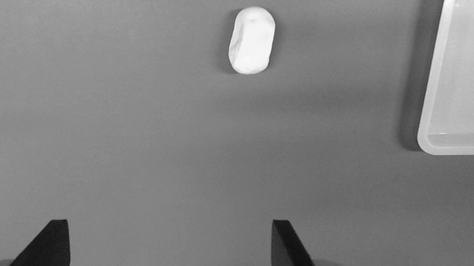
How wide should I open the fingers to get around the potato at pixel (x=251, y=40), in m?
approximately 0.057 m

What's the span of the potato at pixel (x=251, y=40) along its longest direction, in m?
approximately 0.091 m

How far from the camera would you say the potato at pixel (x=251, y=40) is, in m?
approximately 0.456 m

